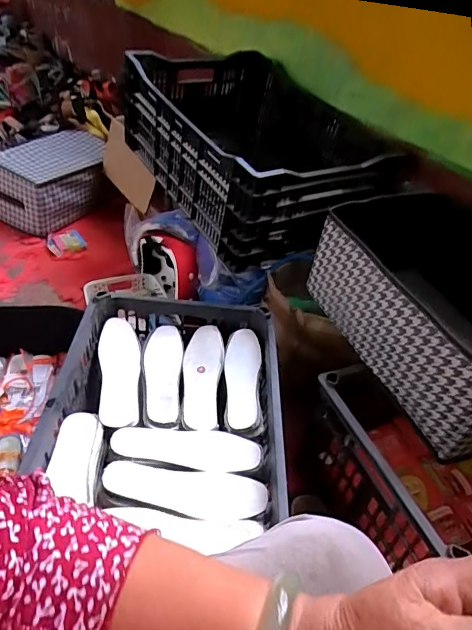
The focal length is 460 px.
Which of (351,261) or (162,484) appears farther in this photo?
(351,261)

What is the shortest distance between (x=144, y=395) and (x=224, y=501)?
0.744 feet

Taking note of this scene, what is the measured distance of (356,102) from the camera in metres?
1.169

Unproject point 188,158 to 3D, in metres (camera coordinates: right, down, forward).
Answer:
(-0.102, -0.337, 0.998)

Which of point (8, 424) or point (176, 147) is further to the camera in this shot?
point (176, 147)

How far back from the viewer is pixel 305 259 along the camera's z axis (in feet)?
3.321

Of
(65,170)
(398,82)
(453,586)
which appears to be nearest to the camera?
(453,586)

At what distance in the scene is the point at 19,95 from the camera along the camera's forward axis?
2.218m

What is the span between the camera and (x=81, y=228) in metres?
1.517

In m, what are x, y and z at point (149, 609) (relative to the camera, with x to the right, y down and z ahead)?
(-0.045, 0.152, 0.239)

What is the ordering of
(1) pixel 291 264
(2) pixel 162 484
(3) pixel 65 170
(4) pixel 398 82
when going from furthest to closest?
1. (3) pixel 65 170
2. (4) pixel 398 82
3. (1) pixel 291 264
4. (2) pixel 162 484

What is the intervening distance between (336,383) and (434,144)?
0.532 meters

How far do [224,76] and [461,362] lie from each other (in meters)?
0.997

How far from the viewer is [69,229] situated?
1.506m

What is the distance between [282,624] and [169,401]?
0.563m

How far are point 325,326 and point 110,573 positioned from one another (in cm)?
68.3

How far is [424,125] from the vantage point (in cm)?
93.6

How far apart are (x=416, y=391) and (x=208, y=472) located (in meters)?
0.329

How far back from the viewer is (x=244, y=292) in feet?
3.439

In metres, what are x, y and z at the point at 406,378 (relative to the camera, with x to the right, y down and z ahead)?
(0.259, 0.096, 0.700)

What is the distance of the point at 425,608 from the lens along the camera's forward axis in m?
0.201

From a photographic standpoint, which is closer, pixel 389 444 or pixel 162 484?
pixel 162 484

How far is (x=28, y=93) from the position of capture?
2.075 m
